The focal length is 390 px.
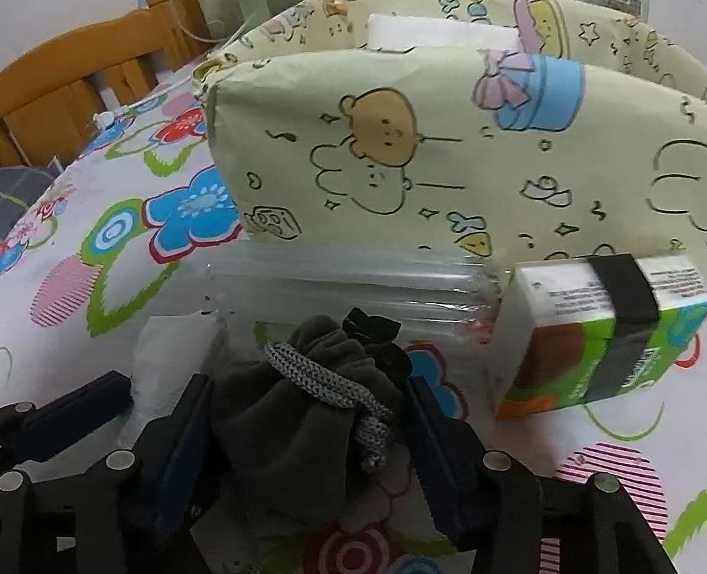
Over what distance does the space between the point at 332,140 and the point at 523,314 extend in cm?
7.1

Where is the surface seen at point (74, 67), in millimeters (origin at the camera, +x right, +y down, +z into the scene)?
(-540, -444, 541)

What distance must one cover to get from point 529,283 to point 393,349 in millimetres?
46

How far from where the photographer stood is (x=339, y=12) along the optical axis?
7.53 inches

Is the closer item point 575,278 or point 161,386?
point 575,278

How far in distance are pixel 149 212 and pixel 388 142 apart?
0.625 feet

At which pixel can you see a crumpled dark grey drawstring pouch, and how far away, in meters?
[306, 422], 0.096 meters

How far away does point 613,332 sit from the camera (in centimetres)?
9.0

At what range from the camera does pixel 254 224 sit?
0.481 ft

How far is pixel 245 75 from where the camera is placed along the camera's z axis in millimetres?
94

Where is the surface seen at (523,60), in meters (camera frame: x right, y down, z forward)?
(0.043, -0.054, 0.078)

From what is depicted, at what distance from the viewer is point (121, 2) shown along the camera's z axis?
1.516 feet

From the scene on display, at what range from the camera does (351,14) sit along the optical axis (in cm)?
19.7

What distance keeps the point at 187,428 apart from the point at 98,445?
0.085m

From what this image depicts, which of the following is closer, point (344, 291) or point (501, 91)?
point (501, 91)

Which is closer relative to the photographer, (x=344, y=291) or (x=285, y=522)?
(x=285, y=522)

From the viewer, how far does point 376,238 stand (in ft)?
0.442

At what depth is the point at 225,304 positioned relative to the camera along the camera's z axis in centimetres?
17.1
